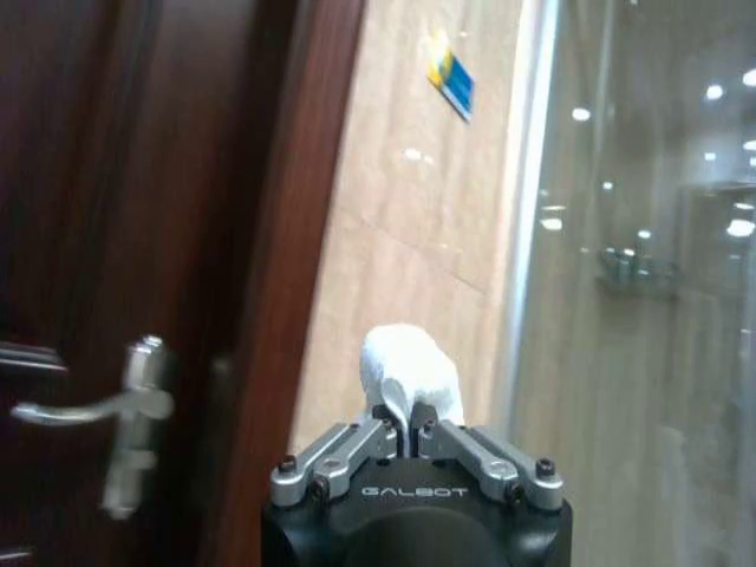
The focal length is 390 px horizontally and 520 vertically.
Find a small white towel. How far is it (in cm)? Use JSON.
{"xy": [405, 369], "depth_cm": 19.4}
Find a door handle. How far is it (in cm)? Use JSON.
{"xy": [143, 406], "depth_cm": 42.2}
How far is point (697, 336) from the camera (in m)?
0.635
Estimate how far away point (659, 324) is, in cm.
68.9
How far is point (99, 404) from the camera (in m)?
0.403
